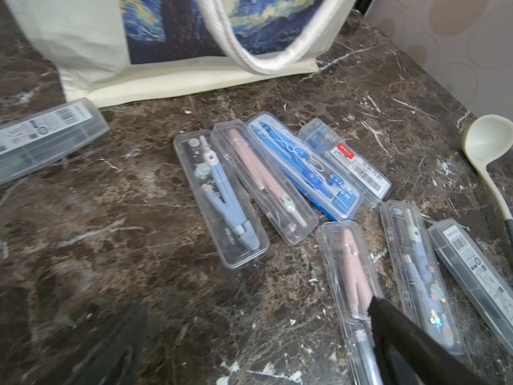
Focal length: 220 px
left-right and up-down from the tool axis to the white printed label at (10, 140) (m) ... left: 0.208 and up: 0.036
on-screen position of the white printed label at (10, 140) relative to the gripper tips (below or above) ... above
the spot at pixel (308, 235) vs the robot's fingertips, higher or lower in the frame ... higher
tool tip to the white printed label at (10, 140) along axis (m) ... 0.120
